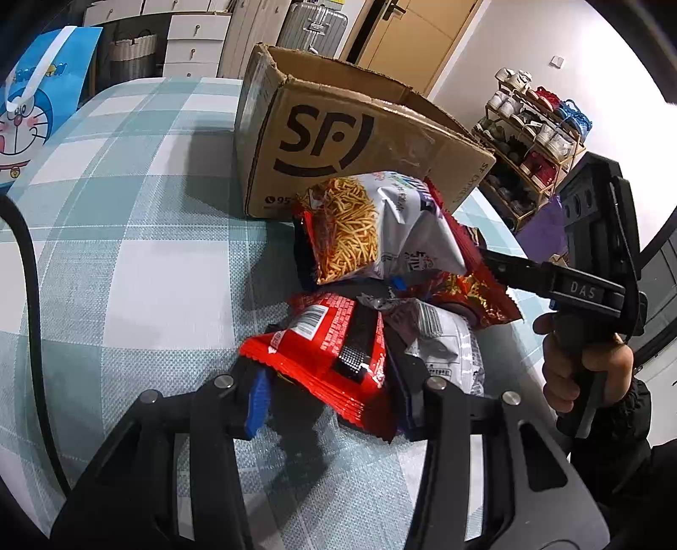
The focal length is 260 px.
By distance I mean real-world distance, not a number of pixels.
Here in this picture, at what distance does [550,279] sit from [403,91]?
33.8 cm

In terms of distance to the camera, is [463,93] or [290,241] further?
[463,93]

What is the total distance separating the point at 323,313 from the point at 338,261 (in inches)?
1.47

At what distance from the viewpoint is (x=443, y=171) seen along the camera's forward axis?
23.9 cm

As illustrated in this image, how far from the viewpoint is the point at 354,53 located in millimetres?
1920

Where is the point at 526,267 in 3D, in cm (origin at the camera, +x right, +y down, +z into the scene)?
(21.2, 0.2, 22.5)

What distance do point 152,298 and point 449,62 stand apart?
11.099ft

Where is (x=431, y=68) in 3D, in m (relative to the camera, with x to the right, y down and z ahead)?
(1.134, -2.211, 2.137)

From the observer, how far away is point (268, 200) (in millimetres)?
215

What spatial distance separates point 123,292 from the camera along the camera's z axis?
0.145 metres

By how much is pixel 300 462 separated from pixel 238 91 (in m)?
0.599

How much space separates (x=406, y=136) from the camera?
19.1 centimetres

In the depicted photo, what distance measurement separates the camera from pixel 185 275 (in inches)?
6.89

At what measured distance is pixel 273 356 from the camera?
3.51 inches

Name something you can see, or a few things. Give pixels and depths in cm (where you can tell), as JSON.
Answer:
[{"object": "blue Doraemon bag", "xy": [38, 105]}, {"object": "SF cardboard box", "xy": [338, 140], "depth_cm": 18.0}]

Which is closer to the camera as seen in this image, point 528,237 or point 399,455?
point 399,455

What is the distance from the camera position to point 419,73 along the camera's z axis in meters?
2.189

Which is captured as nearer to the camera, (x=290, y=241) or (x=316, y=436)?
(x=316, y=436)
